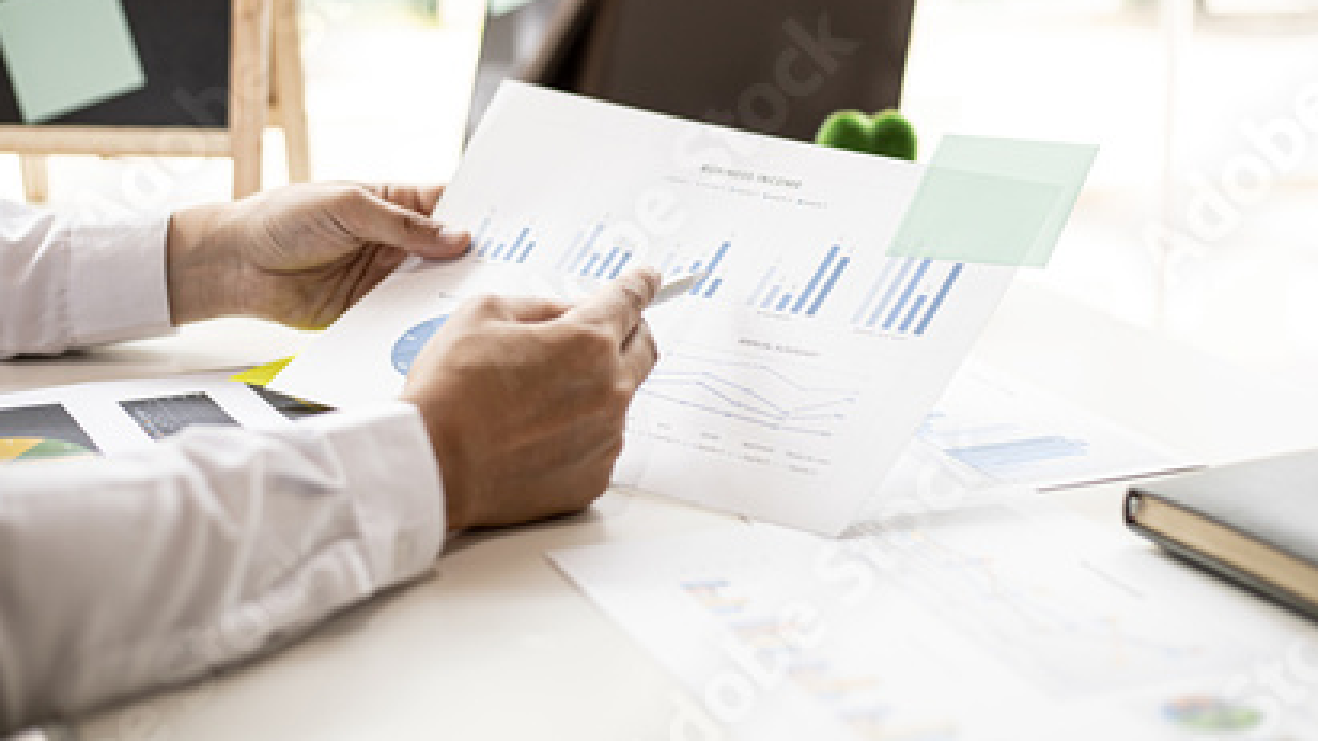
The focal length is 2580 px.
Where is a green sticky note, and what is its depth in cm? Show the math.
Position in the image: (992, 200)
Edges: (896, 235), (1095, 158)
Apparent size = √((1095 - 896)² + (235 - 158)²) = 213 px
Real size ≈ 8.1 cm
Distance from the camera = focal length · real size / apparent size = 2580 · 8.1 / 213 = 98.1 cm
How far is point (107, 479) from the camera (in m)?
0.837
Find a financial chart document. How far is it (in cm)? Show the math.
Position in the image: (739, 335)
Edges: (405, 264), (963, 354)
Apparent size = √((963 - 405)² + (354 - 264)²) = 565 px
Real size ≈ 21.9 cm
Distance from the camera = focal length · real size / apparent size = 2580 · 21.9 / 565 = 100.0 cm
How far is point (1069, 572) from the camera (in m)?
0.883
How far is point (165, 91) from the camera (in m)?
1.532
